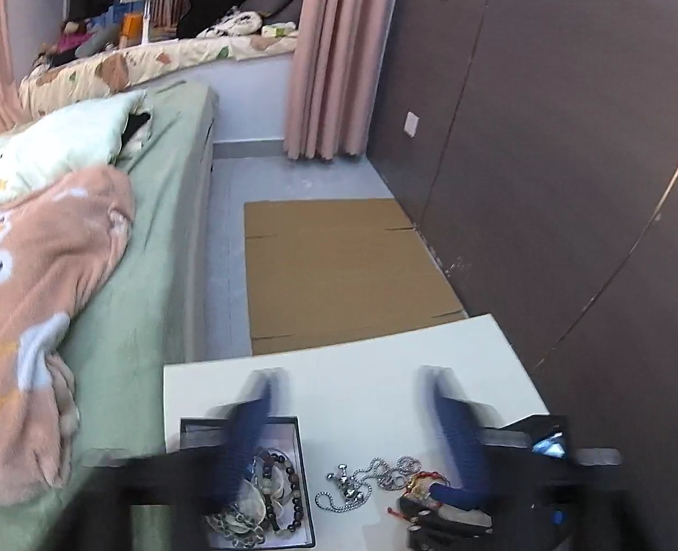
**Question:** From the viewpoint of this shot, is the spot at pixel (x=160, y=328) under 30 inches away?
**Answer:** yes

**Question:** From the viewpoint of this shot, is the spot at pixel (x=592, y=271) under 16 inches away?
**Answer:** no

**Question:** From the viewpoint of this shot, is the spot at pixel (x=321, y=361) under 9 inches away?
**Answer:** no

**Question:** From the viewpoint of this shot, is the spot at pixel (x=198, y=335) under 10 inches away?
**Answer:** no

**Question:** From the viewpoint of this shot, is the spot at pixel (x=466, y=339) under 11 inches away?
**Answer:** no

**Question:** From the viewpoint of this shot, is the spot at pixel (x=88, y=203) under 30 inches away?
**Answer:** yes

